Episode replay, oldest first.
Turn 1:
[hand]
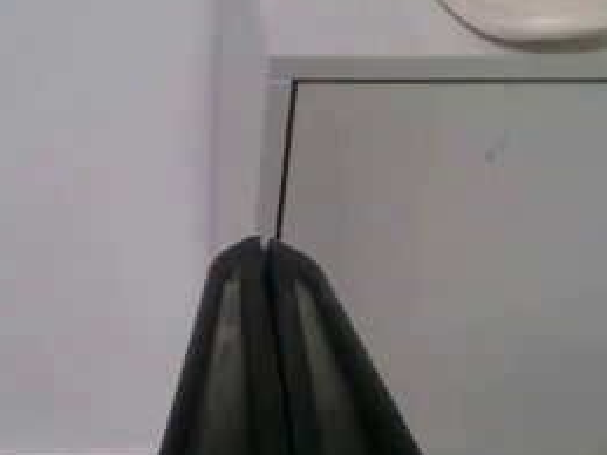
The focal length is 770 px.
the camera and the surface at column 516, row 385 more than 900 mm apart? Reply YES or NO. NO
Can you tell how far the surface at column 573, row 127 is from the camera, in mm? about 302 mm
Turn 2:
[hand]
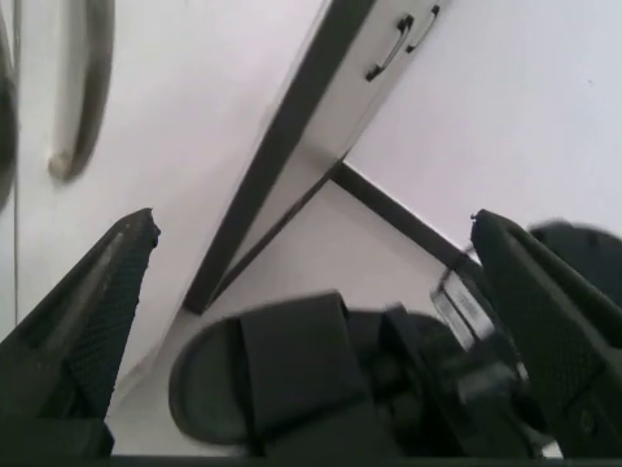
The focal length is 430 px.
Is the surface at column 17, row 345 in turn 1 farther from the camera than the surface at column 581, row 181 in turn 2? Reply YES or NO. NO
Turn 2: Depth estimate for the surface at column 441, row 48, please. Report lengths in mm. about 1141 mm
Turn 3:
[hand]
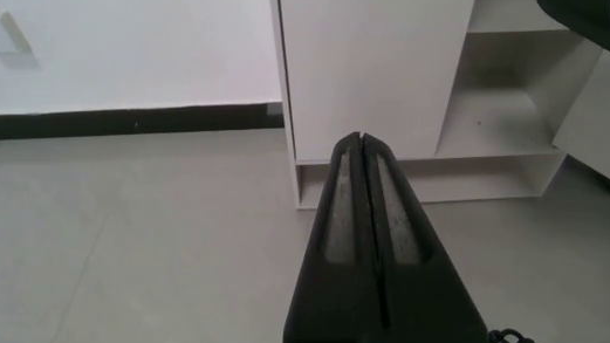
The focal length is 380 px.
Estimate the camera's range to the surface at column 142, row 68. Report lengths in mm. about 755 mm
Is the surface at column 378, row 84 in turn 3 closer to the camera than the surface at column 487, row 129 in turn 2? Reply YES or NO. YES
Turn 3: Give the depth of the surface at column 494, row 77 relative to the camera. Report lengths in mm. about 709 mm
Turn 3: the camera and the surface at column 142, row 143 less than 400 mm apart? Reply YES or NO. NO
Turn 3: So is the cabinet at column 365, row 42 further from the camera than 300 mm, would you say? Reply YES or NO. YES
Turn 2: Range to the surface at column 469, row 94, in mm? about 1176 mm
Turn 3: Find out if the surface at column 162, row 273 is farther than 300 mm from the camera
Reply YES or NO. YES
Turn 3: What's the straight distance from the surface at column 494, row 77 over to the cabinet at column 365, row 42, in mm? about 380 mm
